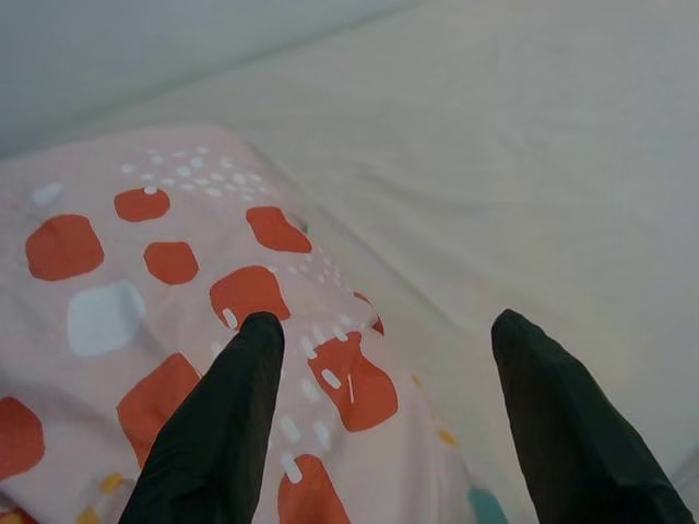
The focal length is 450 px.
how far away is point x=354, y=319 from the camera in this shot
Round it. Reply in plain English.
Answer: Roughly 31 cm.
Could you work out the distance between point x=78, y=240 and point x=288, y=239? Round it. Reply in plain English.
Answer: The distance is about 15 cm.
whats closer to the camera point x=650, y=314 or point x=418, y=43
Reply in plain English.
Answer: That would be point x=650, y=314.
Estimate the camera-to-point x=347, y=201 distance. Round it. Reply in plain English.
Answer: The depth is 55 cm.
